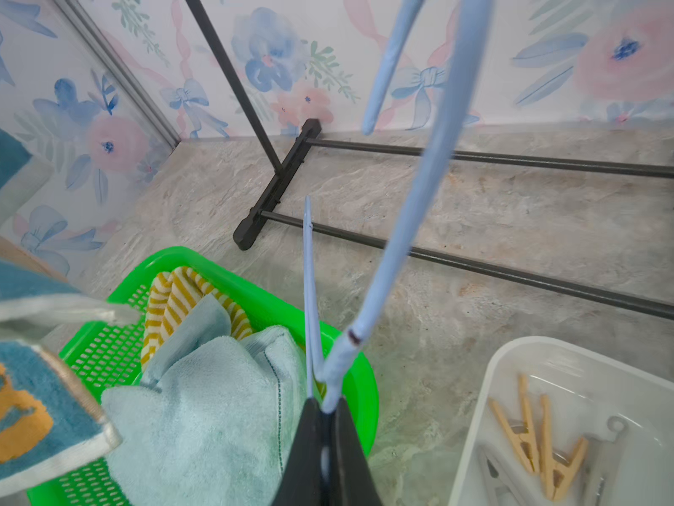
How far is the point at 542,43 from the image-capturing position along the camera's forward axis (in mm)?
412

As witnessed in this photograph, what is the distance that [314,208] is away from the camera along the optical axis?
504 millimetres

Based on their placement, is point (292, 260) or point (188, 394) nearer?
point (188, 394)

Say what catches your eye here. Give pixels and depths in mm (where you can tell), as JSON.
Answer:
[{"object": "white tub", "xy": [515, 359], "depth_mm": 271}, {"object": "pale blue hanger", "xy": [383, 271]}]

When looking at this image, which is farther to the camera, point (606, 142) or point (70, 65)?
point (70, 65)

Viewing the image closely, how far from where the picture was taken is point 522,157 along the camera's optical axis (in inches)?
17.03

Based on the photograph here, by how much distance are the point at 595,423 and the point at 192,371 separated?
1.226ft

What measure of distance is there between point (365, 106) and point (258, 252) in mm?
343

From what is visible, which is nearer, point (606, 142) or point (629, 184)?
point (629, 184)

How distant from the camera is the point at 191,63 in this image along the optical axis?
60.7cm

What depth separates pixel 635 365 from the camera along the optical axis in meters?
0.28

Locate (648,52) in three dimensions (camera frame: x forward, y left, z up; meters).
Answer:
(0.387, -0.418, 0.250)

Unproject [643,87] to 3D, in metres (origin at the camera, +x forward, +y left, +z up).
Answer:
(0.416, -0.442, 0.222)

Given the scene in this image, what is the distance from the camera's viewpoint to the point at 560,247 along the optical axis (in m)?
0.36

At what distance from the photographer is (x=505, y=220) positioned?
1.314 feet

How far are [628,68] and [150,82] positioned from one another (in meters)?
0.91

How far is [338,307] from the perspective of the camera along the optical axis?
0.39 metres

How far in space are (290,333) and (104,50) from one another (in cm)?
75.7
